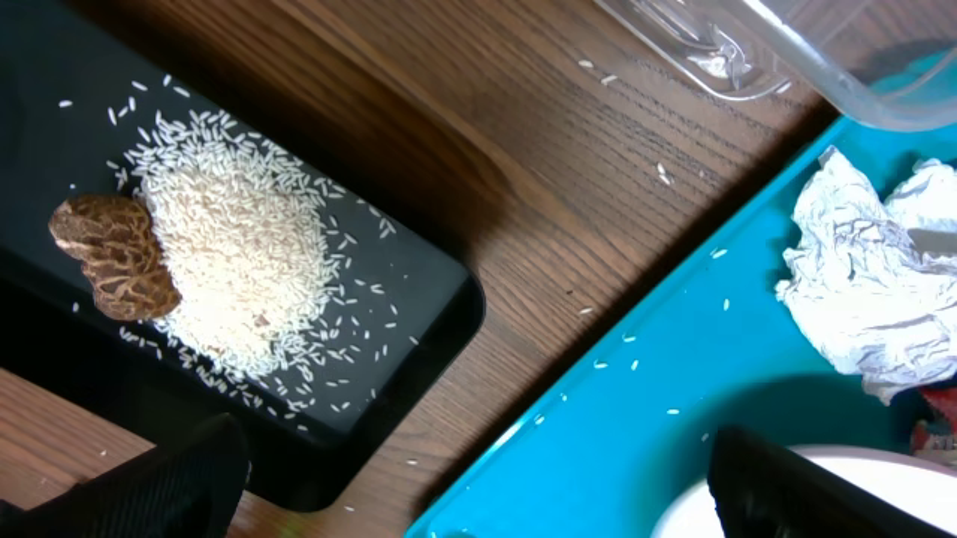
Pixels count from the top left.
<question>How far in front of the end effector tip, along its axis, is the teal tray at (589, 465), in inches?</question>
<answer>5.5 in.</answer>
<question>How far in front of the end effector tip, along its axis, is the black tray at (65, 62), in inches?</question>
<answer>6.4 in.</answer>
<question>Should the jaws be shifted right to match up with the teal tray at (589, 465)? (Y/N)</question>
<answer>Y.</answer>
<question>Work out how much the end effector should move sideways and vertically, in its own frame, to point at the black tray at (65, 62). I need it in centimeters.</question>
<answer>Left: 18.4 cm, up: 6.1 cm.</answer>
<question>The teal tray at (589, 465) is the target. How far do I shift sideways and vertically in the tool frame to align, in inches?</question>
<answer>Right: 2.6 in, down: 6.3 in.</answer>
